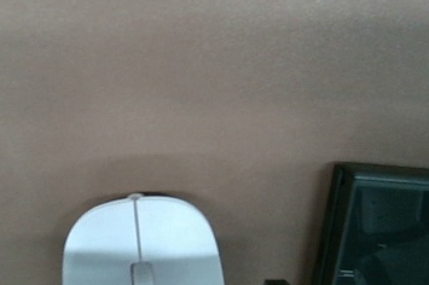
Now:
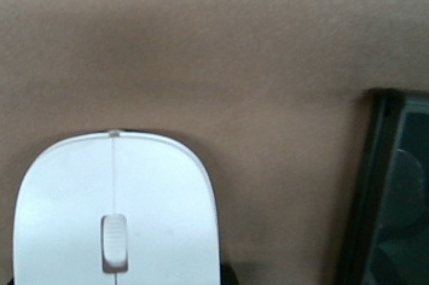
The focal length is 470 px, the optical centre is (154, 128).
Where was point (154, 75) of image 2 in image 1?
[164, 152]
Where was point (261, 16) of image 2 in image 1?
[247, 108]
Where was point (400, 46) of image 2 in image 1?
[353, 130]
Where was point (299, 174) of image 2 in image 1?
[277, 227]
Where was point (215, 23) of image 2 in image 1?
[212, 113]
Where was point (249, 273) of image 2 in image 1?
out of view
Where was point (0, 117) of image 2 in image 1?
[42, 184]
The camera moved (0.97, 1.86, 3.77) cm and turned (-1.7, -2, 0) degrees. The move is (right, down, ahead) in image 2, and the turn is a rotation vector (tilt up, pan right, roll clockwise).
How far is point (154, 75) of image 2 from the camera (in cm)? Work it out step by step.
In image 1: (164, 152)
Lens distortion: small
Without the rotation = (164, 152) rotated by (1.7, 2, 0) degrees = (180, 138)
Disparity in y = 138 − 75 = 63 px
Pixels from centre = 138 − 128 = 10 px
Depth = (focal length × move down − pixels from centre × move ahead) / disparity = (470 × 1.86 − 10 × 3.77) / 63 = (874.2 − 37.7) / 63 = 836.5 / 63 = 13.3 cm
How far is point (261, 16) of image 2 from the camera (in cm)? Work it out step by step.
In image 1: (247, 108)
Lens distortion: small
Without the rotation = (247, 108) rotated by (1.7, 2, 0) degrees = (264, 94)
Disparity in y = 94 − 16 = 78 px
Pixels from centre = 94 − 128 = -34 px
Depth = (focal length × move down − pixels from centre × move ahead) / disparity = (470 × 1.86 − (-34) × 3.77) / 78 = (874.2 − (-128.18)) / 78 = 1002.38 / 78 = 12.9 cm
